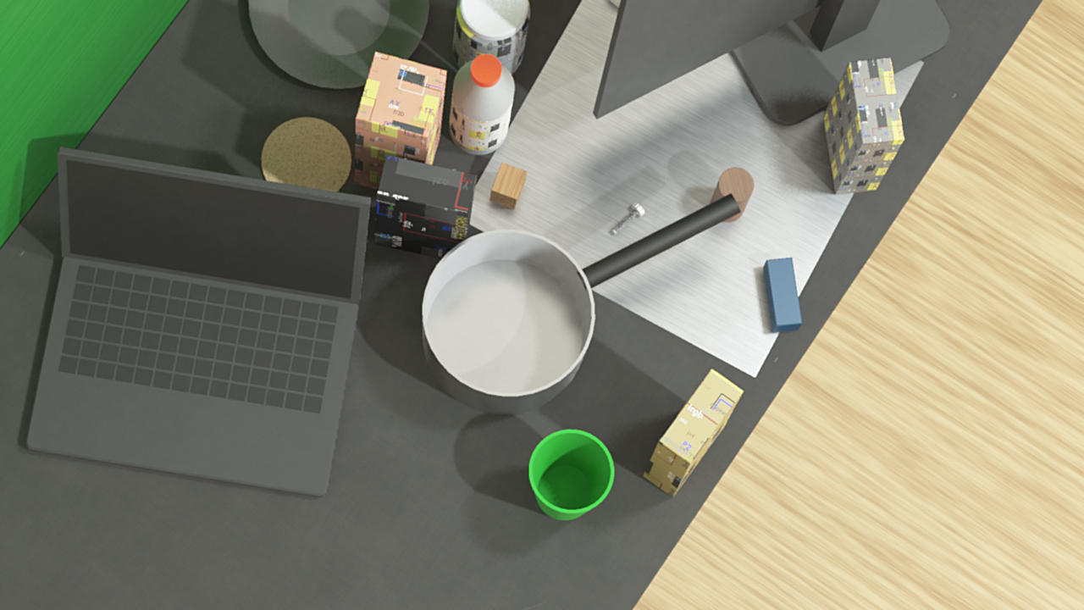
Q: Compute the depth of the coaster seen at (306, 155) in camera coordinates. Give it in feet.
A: approximately 10.7 feet
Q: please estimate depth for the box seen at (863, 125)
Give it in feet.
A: approximately 10.3 feet
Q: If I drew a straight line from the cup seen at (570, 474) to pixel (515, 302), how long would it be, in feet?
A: approximately 0.6 feet
